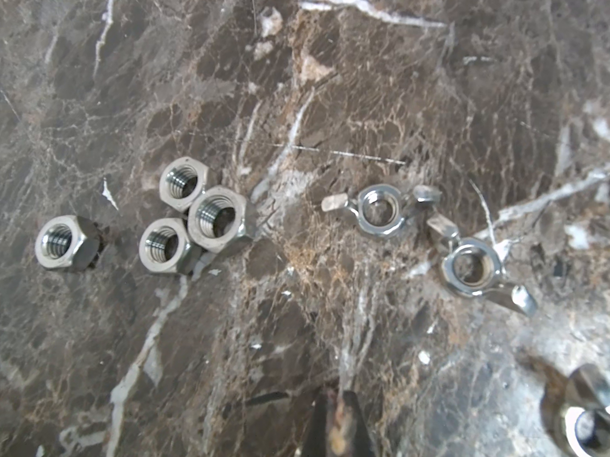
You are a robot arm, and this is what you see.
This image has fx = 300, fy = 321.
(1) If the gripper drifted off the stray nut at [222, 214] and ended up over the silver nut at [68, 236], which way did it drift, right or left?
Solution: left
(2) Suppose the stray nut at [222, 214] and the silver nut at [68, 236] trade spots. Would the stray nut at [222, 214] then be the one farther right in the image?
Solution: no
